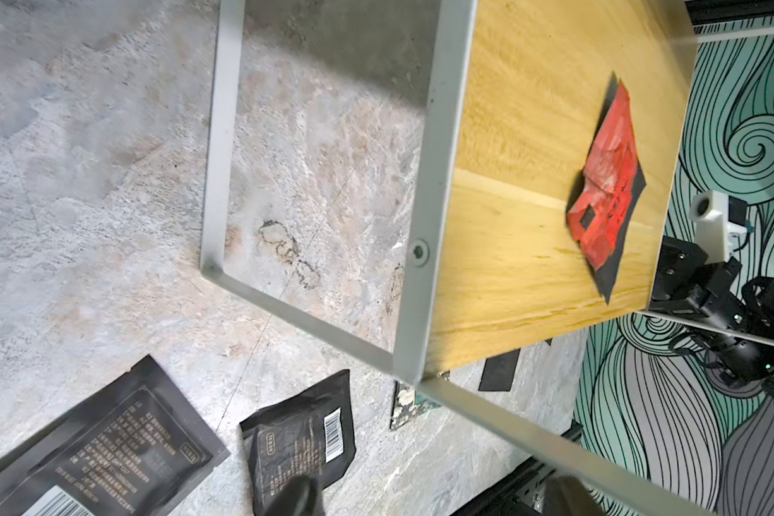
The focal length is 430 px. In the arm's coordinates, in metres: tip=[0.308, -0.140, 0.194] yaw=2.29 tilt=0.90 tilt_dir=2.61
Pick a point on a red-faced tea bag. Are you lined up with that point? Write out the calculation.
Red-faced tea bag: at (610, 179)
Spot straight below the gripper: (146, 309)
Offset right in the image ~ 0.153 m
Offset up in the image ~ 0.059 m
Image right, in the arm's axes = (cos(yaw), sin(yaw)) = (cos(2.29), sin(2.29)) = (-0.659, 0.752)
Image up, in the arm's axes = (-sin(yaw), cos(yaw)) = (-0.752, -0.659)
Move = offset right * image right + offset up * image up = 0.153 * (-0.659, 0.752) + 0.059 * (-0.752, -0.659) = (-0.145, 0.076) m
Goal = tip + move = (0.308, -0.140) + (-0.145, 0.076) = (0.163, -0.064) m
Distance to move = sqrt((-0.145)**2 + 0.076**2) = 0.164 m
Lined up (within 0.02 m)? 0.164 >= 0.02, so no
